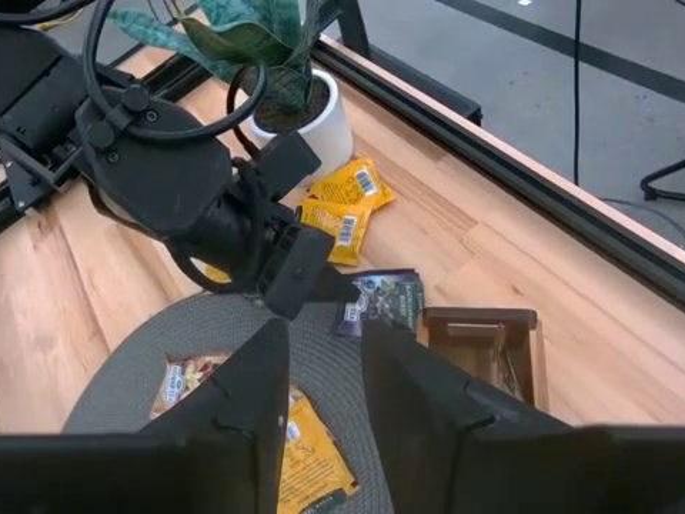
- From the camera's view, to which side is the yellow packet @ (353, 184) displaced from the gripper, right or left?
= right
- Sweeping right in the camera image, does the gripper travel toward or away from the dark tea packet @ (391, 300)?
= toward
